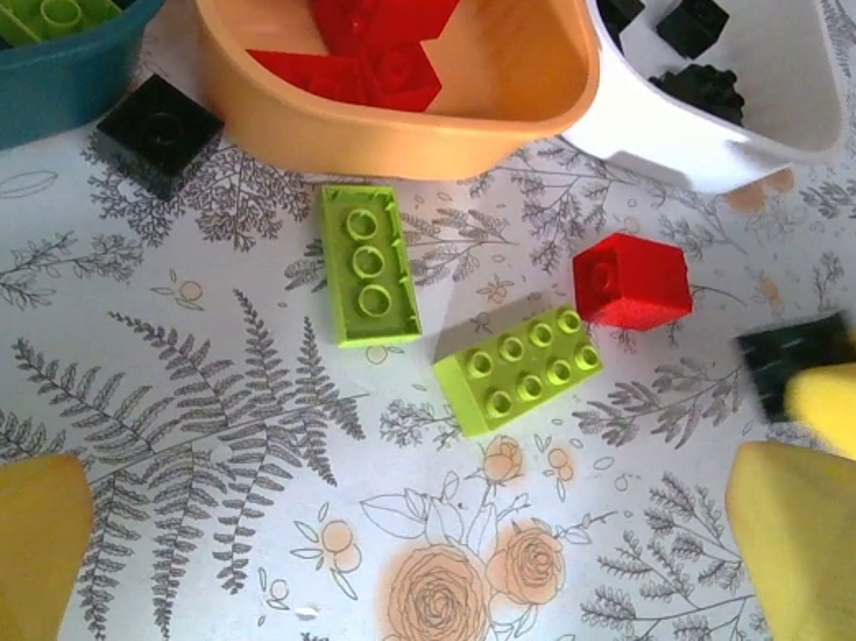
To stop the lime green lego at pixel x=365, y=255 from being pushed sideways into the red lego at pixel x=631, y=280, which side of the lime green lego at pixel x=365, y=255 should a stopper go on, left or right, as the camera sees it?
right
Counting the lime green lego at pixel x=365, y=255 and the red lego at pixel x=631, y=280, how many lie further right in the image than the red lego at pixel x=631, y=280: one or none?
none
